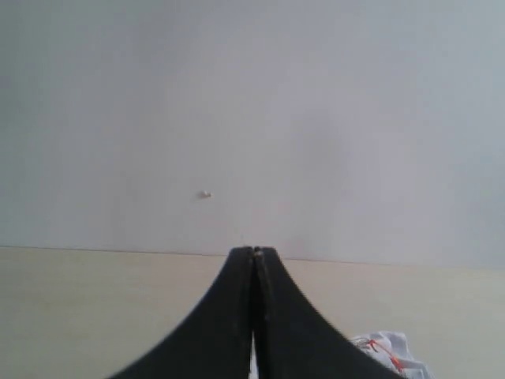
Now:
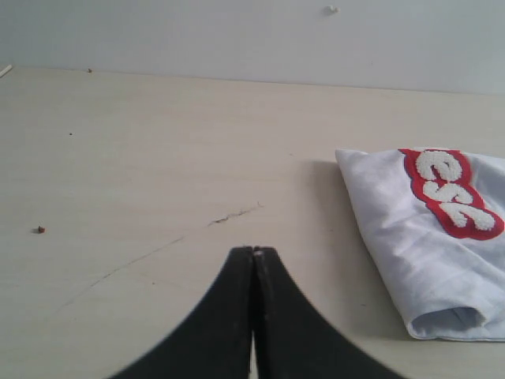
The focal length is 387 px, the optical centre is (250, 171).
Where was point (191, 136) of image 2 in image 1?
[55, 330]
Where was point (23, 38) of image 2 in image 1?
out of view
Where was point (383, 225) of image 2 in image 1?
out of view
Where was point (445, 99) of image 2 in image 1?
[301, 270]
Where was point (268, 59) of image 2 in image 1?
[147, 234]
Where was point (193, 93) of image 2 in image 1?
[66, 271]
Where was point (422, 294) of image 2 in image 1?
out of view
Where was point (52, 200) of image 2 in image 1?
out of view
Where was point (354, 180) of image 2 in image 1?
out of view
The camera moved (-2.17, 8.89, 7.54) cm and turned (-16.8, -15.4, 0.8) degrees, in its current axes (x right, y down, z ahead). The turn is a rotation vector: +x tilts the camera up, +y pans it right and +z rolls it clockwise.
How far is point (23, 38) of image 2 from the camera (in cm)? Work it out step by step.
In image 1: out of view, so can't triangulate
Depth: about 61.0 cm
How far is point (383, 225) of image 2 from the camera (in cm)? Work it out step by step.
In image 1: out of view, so can't triangulate
Depth: about 35.2 cm
